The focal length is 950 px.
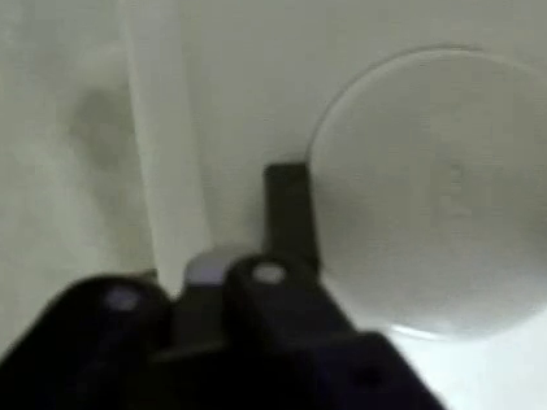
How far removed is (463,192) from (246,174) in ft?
0.136

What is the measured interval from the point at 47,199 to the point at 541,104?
0.414 meters

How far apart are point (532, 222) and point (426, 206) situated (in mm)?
19

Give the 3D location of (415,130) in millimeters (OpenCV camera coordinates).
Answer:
(25, -14, 170)

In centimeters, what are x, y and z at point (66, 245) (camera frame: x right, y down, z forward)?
(-11.6, 2.2, 54.4)

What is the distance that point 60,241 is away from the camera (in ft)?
1.790

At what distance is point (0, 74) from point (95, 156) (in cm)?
7.6

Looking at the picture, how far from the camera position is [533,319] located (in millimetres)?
185

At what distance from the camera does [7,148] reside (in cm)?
54.6

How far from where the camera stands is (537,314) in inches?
7.29

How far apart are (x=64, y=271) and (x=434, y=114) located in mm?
411

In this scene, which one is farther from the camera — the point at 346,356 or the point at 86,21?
the point at 86,21

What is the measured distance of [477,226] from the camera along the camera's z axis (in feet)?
0.564

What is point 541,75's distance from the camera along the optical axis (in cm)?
17.5

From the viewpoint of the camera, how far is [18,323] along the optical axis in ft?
1.883

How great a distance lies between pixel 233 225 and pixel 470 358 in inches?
2.08

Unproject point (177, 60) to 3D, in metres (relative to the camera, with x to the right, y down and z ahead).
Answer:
(-0.018, -0.027, 0.176)

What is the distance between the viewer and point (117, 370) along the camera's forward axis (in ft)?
0.351

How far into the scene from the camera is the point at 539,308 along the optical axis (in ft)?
0.567
